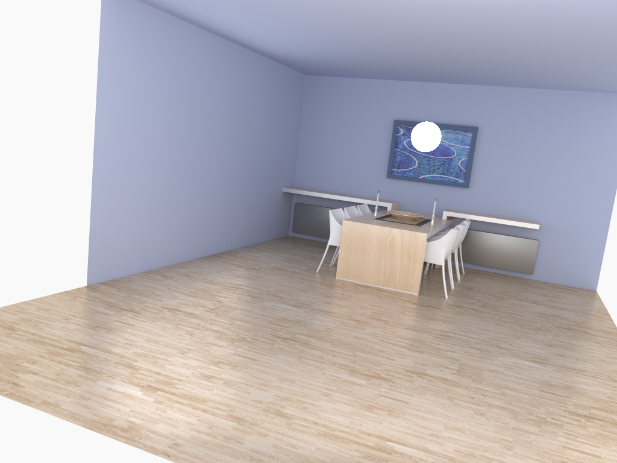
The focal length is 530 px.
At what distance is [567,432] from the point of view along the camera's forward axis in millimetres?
3208

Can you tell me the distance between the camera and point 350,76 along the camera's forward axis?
330 inches

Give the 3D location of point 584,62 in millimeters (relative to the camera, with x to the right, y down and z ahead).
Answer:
(2868, -1748, 5546)

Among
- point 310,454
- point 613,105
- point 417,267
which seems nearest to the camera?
point 310,454

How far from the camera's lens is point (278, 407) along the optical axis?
10.2 ft

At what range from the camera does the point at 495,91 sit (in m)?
7.74

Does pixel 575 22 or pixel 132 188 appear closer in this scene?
pixel 575 22

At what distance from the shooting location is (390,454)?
2747 millimetres

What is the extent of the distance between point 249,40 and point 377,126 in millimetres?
2819

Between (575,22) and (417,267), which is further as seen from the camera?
(417,267)

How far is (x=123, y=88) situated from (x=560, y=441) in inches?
180

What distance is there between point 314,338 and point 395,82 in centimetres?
523

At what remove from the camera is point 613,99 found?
7.19 meters

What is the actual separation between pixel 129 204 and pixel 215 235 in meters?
1.74

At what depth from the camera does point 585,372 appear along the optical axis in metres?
4.24

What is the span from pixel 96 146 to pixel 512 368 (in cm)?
403

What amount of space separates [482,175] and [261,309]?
4.52 m

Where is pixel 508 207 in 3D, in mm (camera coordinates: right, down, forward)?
(2924, -357, 7823)

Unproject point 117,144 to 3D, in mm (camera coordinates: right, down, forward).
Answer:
(-1827, -826, 5104)

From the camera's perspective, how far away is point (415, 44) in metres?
5.57

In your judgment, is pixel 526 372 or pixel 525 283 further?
pixel 525 283

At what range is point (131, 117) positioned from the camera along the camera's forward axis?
5226 mm

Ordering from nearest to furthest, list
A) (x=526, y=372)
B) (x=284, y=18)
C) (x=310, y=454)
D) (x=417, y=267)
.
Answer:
(x=310, y=454) < (x=526, y=372) < (x=284, y=18) < (x=417, y=267)
